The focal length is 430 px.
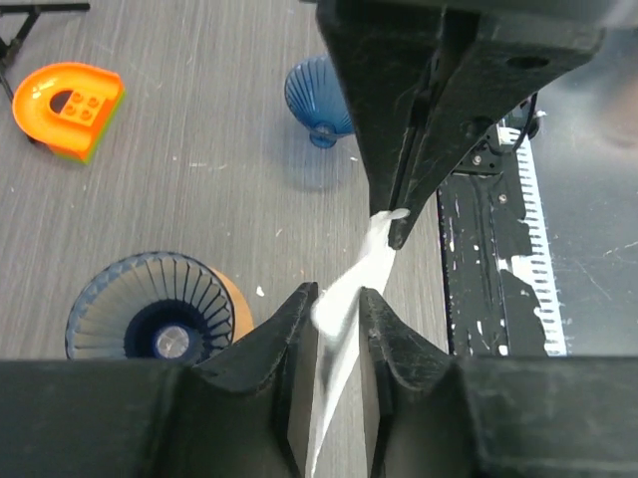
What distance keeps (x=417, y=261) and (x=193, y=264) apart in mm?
257

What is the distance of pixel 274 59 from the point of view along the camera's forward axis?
20.84 inches

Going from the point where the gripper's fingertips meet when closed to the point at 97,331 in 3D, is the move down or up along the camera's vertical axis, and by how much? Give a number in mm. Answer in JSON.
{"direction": "down", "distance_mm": 39}

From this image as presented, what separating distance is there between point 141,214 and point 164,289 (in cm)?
16.4

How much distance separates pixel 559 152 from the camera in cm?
53.3

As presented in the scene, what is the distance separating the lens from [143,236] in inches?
17.03

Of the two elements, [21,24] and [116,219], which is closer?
[116,219]

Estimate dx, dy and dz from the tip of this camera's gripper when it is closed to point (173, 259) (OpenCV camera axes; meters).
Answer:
(-0.099, -0.006, 0.133)

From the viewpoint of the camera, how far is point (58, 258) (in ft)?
1.363

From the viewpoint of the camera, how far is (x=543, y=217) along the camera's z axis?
1.626 ft

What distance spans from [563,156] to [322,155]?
31.2 cm

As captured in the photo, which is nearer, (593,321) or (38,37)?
(593,321)

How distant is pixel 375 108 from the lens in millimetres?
109

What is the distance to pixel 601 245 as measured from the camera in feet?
1.615

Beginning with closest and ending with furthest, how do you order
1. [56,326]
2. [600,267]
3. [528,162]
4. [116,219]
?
[56,326] < [116,219] < [600,267] < [528,162]

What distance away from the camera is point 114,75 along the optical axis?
459 mm

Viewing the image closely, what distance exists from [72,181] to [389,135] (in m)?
0.419

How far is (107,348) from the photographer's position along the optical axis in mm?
284

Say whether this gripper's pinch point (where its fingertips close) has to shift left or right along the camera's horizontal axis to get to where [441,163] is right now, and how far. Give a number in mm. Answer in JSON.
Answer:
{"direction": "right", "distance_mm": 31}

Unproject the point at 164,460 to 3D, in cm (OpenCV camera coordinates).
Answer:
(-1.1, 1.6, 3.1)

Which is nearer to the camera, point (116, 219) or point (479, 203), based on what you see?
point (116, 219)

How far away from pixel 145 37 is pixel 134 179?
18.8cm

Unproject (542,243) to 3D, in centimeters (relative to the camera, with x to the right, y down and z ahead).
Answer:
(25.9, 0.5, 48.3)

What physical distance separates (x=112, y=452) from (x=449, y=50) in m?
0.091

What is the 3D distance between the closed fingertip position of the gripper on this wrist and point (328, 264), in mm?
297

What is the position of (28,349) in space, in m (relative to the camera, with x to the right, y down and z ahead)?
(-0.252, 0.096, 0.385)

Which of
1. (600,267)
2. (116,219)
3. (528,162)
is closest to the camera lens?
(116,219)
